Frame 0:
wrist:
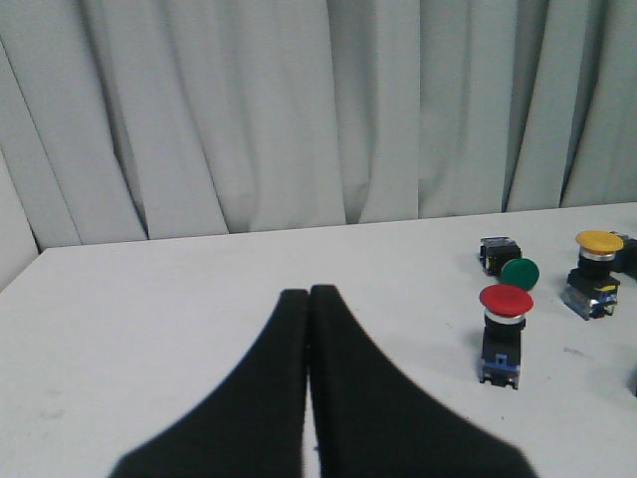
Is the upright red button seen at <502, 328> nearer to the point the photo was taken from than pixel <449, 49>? Yes
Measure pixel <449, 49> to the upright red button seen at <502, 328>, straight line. 0.355 m
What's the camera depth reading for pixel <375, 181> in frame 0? 0.654 m
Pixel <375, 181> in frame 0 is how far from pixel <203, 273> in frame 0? 0.254 m
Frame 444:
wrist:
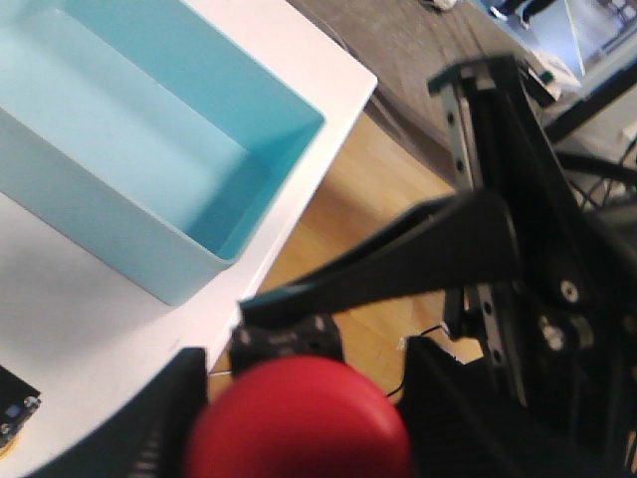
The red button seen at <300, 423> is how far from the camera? 0.092 m
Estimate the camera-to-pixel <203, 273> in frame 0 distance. 0.616 m
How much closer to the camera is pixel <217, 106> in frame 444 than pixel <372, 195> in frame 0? 0.120 m
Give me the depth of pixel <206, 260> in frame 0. 0.644 m
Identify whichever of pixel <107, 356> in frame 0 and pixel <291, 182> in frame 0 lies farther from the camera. Pixel <291, 182> in frame 0
